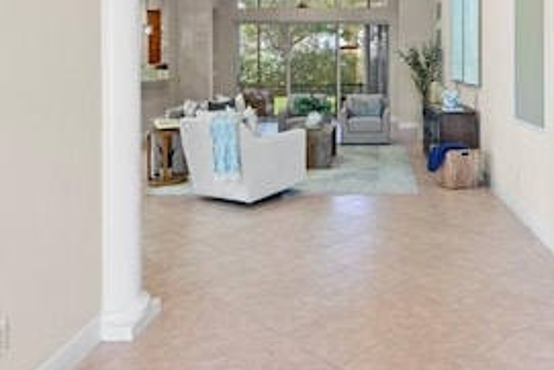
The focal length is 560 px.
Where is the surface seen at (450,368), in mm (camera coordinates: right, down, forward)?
(776, 792, 2501)

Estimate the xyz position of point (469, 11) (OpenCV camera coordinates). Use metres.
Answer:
(2.35, -2.12, 6.32)

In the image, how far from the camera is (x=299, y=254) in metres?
4.13

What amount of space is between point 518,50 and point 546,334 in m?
2.64

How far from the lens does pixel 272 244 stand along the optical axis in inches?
173

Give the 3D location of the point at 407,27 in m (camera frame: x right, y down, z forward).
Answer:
(2.51, -3.01, 10.17)

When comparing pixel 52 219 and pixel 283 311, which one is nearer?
pixel 52 219

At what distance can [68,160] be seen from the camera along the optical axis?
2.70 metres

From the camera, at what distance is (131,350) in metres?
2.96

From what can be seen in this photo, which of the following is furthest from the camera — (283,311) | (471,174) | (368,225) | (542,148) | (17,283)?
(471,174)

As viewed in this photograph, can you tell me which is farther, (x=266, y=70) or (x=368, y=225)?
(x=266, y=70)

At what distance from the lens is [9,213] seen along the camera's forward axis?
93.5 inches

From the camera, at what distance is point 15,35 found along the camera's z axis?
2291 mm

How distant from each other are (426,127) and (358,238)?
356 centimetres

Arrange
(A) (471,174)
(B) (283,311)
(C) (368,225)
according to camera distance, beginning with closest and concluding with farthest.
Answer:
(B) (283,311) → (C) (368,225) → (A) (471,174)

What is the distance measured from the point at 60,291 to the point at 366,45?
29.5ft

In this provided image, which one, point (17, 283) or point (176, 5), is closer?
point (17, 283)

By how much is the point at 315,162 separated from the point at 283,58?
4333 millimetres

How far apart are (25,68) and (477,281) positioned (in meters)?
2.64

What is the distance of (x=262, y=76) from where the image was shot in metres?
11.2

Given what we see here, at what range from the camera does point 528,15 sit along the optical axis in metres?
4.06

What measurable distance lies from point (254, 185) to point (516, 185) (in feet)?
7.91

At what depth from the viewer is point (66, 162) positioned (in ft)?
8.83
